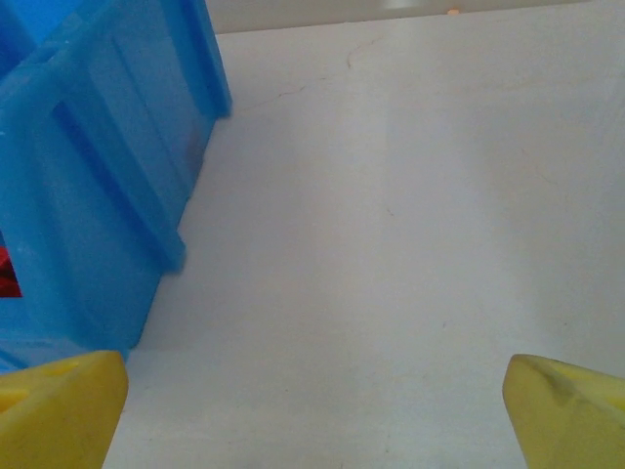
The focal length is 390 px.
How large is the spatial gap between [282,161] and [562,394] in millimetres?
200

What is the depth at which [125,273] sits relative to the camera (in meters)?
0.161

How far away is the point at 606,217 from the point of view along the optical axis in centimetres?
19.1

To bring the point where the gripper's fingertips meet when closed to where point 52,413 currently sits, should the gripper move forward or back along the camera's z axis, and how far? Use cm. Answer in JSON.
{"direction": "back", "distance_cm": 2.5}

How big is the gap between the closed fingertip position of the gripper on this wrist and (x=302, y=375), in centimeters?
6.9

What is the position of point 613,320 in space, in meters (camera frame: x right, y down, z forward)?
(0.126, 0.036, 0.158)

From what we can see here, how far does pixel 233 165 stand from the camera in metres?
0.249

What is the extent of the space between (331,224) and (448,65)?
0.591 feet

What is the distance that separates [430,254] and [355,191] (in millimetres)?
58

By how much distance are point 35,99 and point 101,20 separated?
50 mm

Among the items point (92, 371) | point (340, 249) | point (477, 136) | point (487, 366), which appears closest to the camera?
point (92, 371)

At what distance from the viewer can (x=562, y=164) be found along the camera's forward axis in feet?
0.712

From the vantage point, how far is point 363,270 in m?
0.188

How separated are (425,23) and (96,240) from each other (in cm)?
33.6

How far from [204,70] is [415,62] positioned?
166mm

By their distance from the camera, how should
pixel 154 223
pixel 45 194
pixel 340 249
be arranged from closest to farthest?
pixel 45 194 < pixel 154 223 < pixel 340 249

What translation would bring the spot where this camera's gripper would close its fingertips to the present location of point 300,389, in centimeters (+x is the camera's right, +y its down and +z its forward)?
(-0.6, 2.9, 6.1)

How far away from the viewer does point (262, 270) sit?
0.194m

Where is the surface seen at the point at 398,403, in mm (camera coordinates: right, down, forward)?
(34, 65, 148)

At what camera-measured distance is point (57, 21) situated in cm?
25.9

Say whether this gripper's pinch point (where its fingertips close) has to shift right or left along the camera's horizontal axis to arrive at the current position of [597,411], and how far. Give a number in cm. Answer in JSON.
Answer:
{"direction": "right", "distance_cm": 4.8}

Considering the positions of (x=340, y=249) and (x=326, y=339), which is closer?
(x=326, y=339)

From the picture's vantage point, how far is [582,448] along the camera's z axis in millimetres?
69

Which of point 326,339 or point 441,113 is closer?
point 326,339

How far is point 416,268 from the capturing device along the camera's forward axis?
18.5 centimetres

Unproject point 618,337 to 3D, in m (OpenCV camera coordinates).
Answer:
(0.125, 0.042, 0.154)

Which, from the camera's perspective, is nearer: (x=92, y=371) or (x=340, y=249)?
(x=92, y=371)
